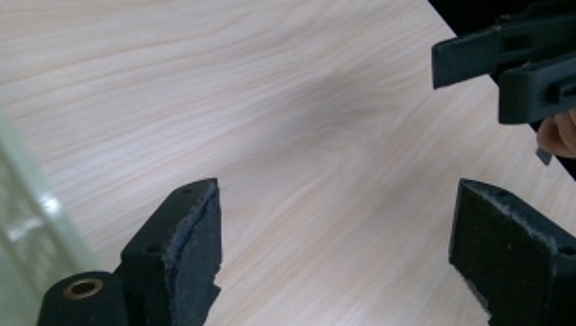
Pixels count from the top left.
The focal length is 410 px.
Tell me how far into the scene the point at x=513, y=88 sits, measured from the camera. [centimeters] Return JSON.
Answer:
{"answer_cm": 16.8}
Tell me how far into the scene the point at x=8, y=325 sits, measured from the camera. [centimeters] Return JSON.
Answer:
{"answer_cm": 17.4}
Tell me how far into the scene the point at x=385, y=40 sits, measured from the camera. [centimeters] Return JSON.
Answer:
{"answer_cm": 43.5}
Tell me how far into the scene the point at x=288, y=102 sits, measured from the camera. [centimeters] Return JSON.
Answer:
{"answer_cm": 32.1}
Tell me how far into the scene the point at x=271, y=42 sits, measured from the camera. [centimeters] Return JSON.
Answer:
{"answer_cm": 34.5}
